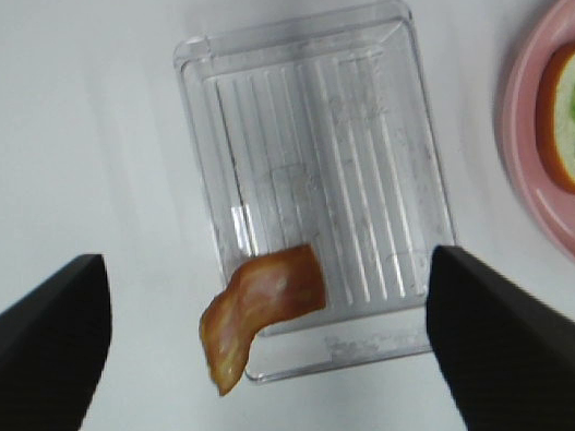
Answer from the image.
**Question:** How far sideways must you move the gripper to be aligned with the bread seen at column 559, row 132, in metres? Just the number. Count right as positive.
**Answer:** +0.177

**Question:** How far sideways must you move the gripper to be aligned with the bacon seen at column 275, row 287, in metres? Just the number. Positive means right.
**Answer:** +0.009

**Question:** How far is the bacon seen at column 275, row 287 in front of your fingers, counting only the direction they point, in metres? Just the number.
**Answer:** 0.184

**Question:** Tell me how much farther the gripper must advance to line up with the bread seen at column 559, row 132. I need it in metres. Just the number.
**Answer:** 0.199

